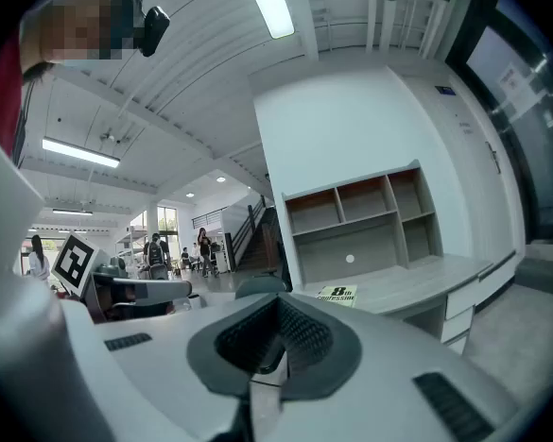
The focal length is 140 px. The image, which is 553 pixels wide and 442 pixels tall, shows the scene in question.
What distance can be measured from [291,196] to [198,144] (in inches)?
85.31

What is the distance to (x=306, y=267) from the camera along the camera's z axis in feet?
2.904

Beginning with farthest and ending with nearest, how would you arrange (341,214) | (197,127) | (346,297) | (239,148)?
(239,148)
(197,127)
(341,214)
(346,297)

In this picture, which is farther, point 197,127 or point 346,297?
point 197,127

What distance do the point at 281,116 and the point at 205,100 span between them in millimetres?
1185

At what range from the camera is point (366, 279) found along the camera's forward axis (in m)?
0.676

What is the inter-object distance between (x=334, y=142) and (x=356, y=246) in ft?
2.356

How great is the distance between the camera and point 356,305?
456 mm

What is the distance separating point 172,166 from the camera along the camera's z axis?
2.452 m

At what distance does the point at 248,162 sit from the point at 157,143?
1.837 meters

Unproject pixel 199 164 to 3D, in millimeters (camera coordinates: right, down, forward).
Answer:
(-1531, -1129, 2558)

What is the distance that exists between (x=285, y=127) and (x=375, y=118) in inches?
27.32

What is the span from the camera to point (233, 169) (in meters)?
2.873

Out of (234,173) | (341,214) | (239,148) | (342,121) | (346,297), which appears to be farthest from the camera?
(234,173)

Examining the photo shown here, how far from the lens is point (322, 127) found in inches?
35.74

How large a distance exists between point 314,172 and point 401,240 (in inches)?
26.30

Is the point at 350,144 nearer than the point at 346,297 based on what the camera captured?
No

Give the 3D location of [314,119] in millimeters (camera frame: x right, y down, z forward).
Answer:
(284, -772, 932)

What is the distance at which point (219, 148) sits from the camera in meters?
2.360

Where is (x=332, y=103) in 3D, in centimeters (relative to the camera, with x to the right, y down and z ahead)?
(43.5, -93.0, 89.5)

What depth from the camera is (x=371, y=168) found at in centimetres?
79.0

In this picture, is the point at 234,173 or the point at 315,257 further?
the point at 234,173

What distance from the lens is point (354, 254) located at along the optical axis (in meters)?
0.797
